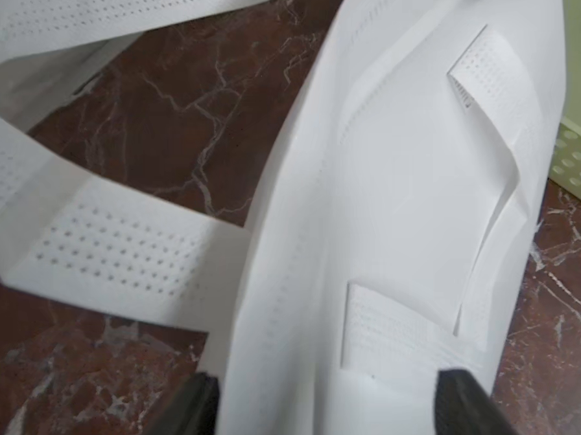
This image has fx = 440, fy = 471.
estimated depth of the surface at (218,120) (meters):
0.384
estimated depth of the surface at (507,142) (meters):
0.182
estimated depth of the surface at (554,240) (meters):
0.339
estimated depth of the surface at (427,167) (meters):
0.166
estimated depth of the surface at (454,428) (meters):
0.089
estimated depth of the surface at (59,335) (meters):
0.355
